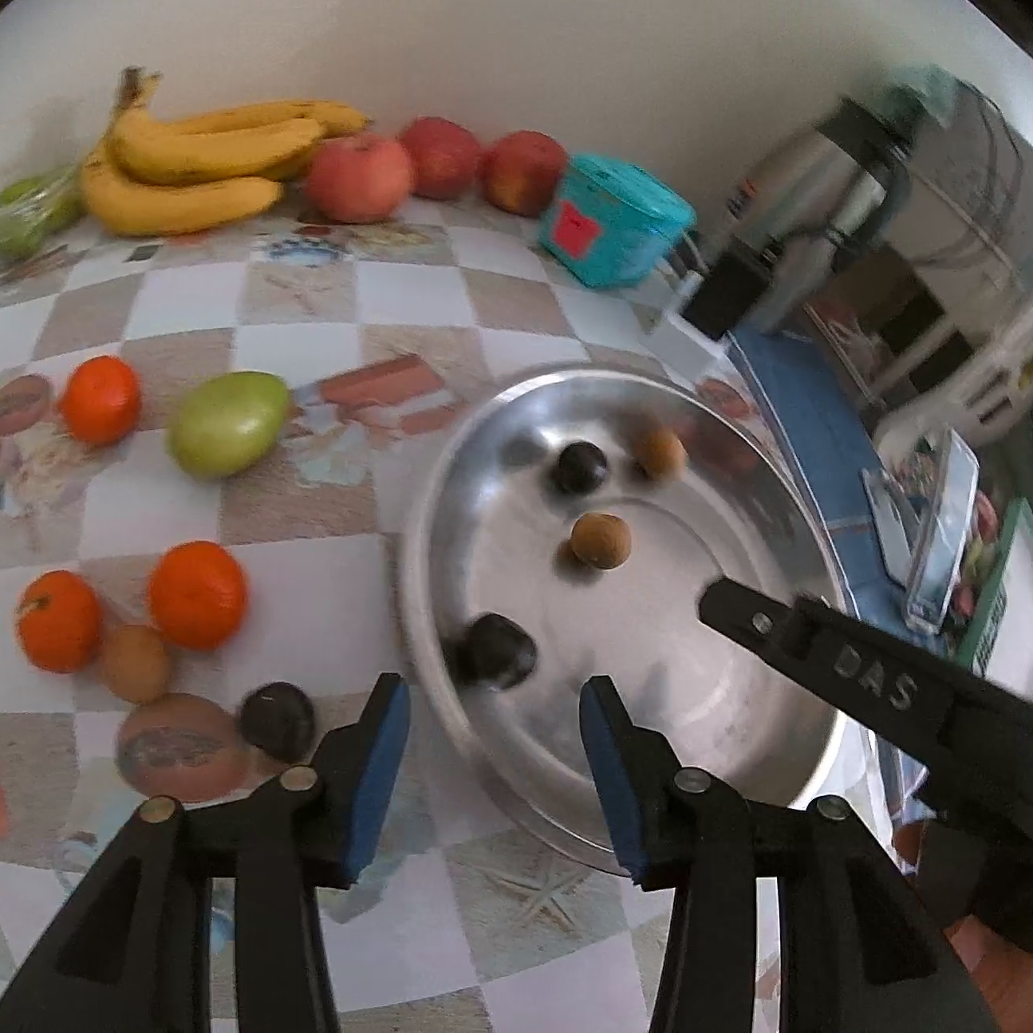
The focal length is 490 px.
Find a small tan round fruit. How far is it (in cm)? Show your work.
Location: (598, 538)
Endpoints: (571, 533), (630, 548)
Span in the image = √((630 - 571)² + (548 - 533)²) = 61 px
Actual span ≈ 2.6 cm
Depth = focal length · actual span / span in the image = 490 · 2.6 / 61 = 20.9 cm
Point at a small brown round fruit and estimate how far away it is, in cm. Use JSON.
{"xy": [660, 455], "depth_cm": 23.7}
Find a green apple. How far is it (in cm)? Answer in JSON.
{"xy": [230, 419], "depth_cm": 16.0}
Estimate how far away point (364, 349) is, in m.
0.229
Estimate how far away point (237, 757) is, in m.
0.146
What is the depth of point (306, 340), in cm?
22.1
